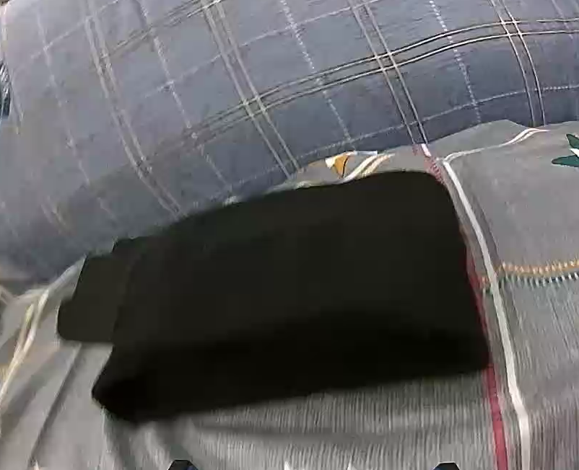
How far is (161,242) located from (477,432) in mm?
201

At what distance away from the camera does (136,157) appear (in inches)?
21.48

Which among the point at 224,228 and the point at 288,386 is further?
the point at 224,228

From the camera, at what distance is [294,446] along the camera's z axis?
0.627 feet

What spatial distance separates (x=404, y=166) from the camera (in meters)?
0.388

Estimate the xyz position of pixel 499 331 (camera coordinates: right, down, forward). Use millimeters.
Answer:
(105, 44, 199)

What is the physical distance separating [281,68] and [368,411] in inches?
16.53

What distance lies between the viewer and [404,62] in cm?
47.8

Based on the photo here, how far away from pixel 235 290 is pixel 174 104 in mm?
386

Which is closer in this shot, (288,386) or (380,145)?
(288,386)

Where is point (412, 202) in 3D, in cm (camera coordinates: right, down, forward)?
(6.8, -2.0, 24.3)

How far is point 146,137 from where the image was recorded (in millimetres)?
538

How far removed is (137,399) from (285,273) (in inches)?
4.31

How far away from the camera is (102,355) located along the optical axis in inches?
12.03

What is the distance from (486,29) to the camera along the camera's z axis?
450 mm

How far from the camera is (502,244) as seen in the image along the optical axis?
254mm

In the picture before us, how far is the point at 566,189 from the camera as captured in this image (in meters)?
0.281

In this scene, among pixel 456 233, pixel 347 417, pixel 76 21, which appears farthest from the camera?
pixel 76 21

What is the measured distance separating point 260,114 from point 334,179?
5.35 inches

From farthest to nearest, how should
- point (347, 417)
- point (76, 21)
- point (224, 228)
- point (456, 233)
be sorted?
point (76, 21) → point (224, 228) → point (456, 233) → point (347, 417)

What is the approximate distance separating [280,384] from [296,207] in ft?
0.340

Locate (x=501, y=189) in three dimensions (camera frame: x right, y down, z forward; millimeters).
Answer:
(156, -42, 306)

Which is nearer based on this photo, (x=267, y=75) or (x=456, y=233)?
(x=456, y=233)
